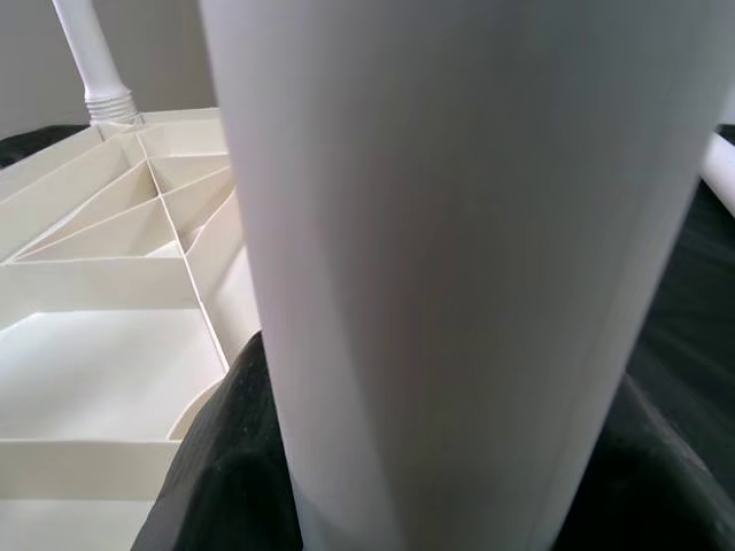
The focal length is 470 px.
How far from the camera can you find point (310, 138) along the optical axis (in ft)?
0.152

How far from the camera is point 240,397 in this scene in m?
0.064

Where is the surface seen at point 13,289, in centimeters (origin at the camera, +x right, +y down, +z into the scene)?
(-19.5, 1.0, 25.6)

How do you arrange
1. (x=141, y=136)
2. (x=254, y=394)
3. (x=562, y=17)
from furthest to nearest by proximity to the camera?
(x=141, y=136) > (x=254, y=394) > (x=562, y=17)

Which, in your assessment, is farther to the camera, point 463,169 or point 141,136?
point 141,136

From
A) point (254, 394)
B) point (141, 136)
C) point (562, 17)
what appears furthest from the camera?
point (141, 136)

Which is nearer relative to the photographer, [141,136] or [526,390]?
[526,390]

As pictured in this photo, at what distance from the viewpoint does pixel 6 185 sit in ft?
1.078

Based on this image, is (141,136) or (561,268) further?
(141,136)

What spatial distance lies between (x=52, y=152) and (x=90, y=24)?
159 mm

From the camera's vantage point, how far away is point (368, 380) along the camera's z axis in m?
0.056

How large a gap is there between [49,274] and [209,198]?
10.9 cm

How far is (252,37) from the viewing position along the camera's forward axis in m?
0.045

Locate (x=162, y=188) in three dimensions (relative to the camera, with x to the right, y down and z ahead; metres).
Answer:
(-0.157, -0.064, 0.356)

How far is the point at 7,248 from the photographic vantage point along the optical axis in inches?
11.83

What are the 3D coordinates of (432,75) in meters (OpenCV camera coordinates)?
(0.006, -0.018, 0.041)

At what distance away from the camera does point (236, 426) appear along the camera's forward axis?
0.198 feet

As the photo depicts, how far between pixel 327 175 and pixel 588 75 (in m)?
0.026

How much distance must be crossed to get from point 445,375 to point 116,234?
0.292 metres

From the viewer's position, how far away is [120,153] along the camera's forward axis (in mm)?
430

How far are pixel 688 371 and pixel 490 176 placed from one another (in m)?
0.195

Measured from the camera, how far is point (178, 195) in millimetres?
318
